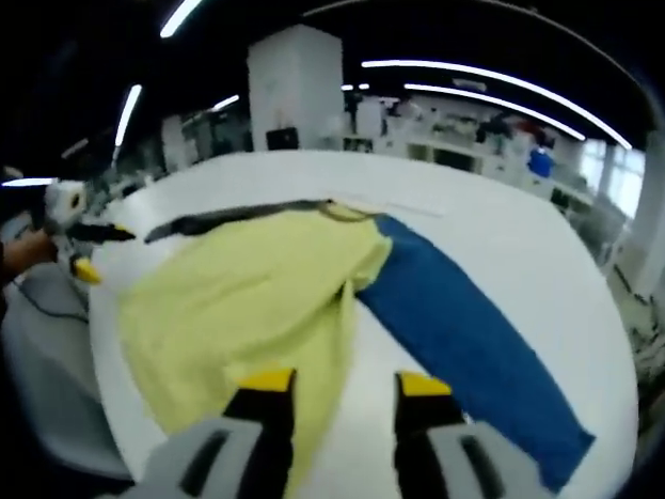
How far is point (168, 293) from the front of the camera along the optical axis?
0.791ft

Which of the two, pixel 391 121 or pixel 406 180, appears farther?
pixel 391 121

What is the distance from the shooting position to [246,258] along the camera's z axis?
299mm

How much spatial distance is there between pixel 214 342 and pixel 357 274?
0.545 ft

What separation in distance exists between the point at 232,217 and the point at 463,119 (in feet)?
20.138

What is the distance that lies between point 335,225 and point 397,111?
447.2cm

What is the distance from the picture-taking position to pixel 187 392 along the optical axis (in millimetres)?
132

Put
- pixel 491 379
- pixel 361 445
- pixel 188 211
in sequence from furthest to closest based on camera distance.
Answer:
pixel 188 211 → pixel 491 379 → pixel 361 445

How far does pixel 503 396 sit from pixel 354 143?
10.003 ft

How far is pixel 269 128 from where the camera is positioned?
2706 millimetres

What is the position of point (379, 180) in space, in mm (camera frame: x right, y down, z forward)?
(134, -203, 620)

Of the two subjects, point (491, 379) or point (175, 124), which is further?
point (175, 124)

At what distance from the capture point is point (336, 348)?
176 millimetres

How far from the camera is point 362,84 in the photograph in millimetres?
4245

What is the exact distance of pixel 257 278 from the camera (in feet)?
0.858

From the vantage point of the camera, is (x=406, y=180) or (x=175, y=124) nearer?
(x=406, y=180)

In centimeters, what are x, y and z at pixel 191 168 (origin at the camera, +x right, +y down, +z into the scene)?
(-108.2, -64.5, 139.9)

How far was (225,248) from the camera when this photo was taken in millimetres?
327

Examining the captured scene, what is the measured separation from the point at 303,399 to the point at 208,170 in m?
1.321

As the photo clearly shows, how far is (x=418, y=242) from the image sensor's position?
309 mm

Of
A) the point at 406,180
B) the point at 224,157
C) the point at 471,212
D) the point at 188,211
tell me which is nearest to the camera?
the point at 471,212

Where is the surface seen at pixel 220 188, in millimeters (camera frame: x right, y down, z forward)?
(-380, -212, 675)

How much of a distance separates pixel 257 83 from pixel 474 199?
129.57 inches
